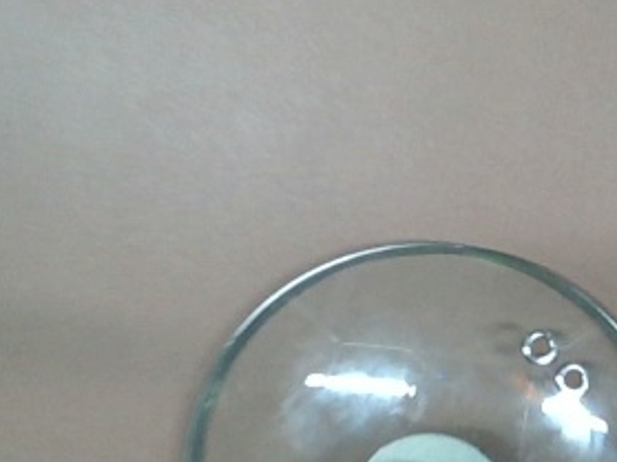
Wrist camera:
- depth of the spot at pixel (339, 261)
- 0.408 metres.
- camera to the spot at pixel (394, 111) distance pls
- 0.402 metres.
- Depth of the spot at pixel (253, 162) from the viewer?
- 0.414 metres.
